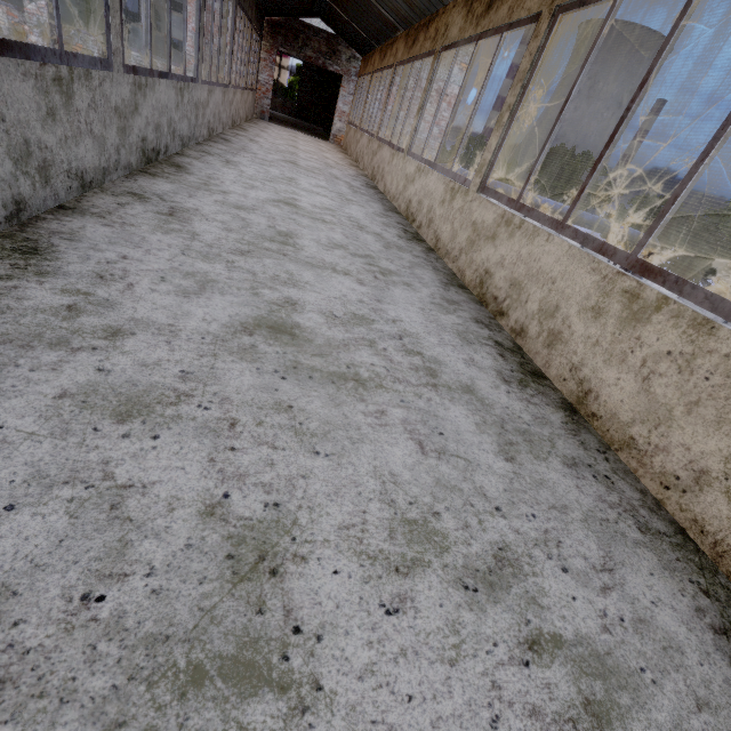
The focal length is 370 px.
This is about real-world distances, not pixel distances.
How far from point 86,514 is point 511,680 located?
122 centimetres

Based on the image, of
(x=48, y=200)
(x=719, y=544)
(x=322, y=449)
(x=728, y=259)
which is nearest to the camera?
(x=322, y=449)

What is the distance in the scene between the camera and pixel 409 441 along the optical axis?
1.62 m

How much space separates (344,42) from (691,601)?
55.7 ft

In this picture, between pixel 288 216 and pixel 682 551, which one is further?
pixel 288 216

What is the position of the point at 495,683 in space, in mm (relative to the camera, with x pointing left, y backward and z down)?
(-338, -953, 830)

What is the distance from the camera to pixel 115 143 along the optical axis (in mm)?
3215

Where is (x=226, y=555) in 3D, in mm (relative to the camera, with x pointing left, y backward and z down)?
(385, -1014, 527)

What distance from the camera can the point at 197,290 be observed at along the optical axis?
2.13 metres

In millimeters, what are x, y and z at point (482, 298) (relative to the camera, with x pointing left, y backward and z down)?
(-1129, -3525, -644)

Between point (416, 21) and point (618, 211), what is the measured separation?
34695 millimetres

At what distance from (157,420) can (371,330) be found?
54.8 inches

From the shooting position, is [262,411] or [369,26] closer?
[262,411]

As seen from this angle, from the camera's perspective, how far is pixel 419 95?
14.1 m

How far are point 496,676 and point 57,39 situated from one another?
3849 mm

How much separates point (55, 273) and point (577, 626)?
2681 mm

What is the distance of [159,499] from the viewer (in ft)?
3.56

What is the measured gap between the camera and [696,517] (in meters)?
1.64

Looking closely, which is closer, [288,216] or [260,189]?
[288,216]

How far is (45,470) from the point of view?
1.06 metres

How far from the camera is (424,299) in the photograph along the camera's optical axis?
10.3 ft

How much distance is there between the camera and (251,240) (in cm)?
307

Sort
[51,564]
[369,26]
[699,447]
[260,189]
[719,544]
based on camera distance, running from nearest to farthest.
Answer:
[51,564] < [719,544] < [699,447] < [260,189] < [369,26]
